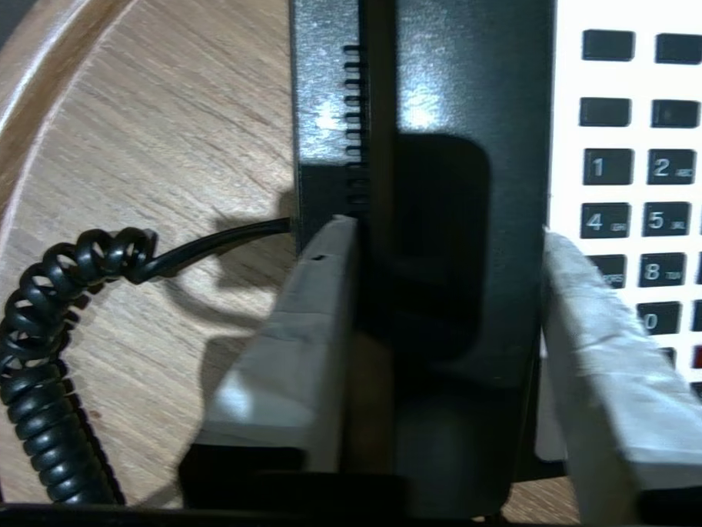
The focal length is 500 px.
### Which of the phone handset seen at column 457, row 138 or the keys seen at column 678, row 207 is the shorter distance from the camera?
The phone handset.

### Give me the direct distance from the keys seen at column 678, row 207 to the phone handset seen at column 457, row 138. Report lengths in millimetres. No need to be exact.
92mm.

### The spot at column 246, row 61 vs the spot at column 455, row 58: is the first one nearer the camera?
No.

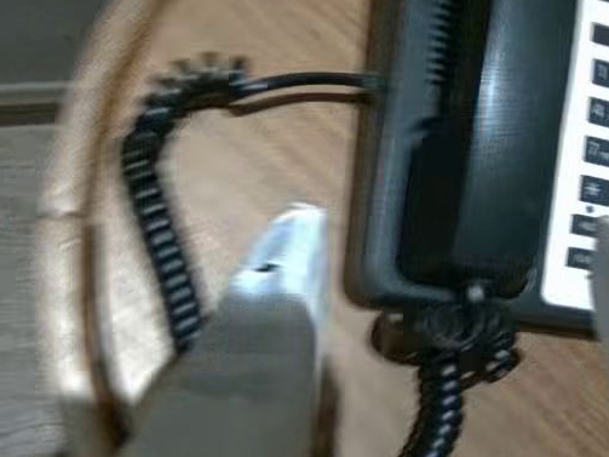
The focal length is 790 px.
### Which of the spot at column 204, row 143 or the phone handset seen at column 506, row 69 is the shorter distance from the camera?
The phone handset seen at column 506, row 69.

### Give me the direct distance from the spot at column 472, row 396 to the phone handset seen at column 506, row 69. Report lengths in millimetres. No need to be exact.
136mm.

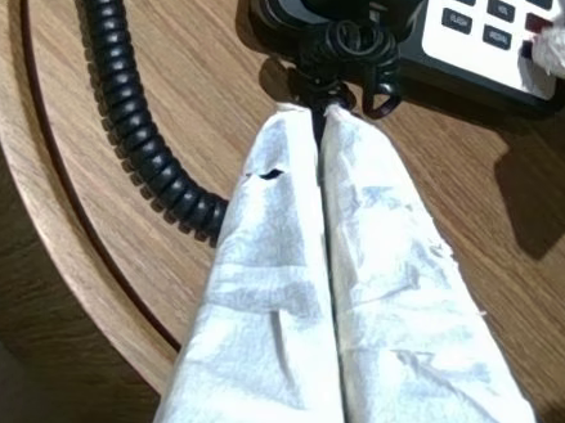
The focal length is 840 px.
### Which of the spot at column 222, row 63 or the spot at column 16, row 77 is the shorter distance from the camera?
The spot at column 16, row 77.

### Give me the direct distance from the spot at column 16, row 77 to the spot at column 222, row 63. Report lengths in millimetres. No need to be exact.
83mm.

